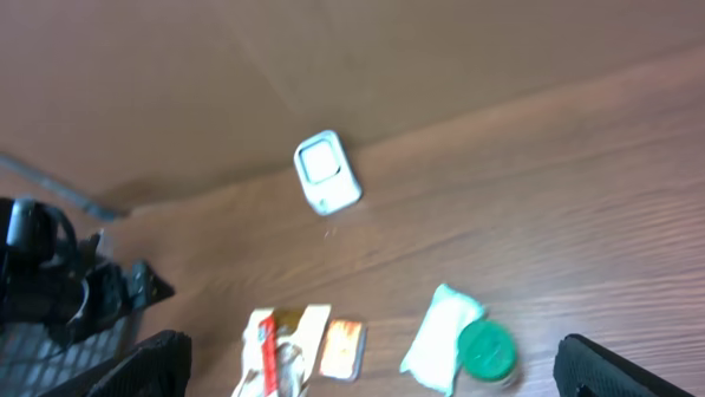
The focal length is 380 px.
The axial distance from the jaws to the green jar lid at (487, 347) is 25.6cm.
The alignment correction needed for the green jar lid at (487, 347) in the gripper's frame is 12.5cm right and 24.7cm down.
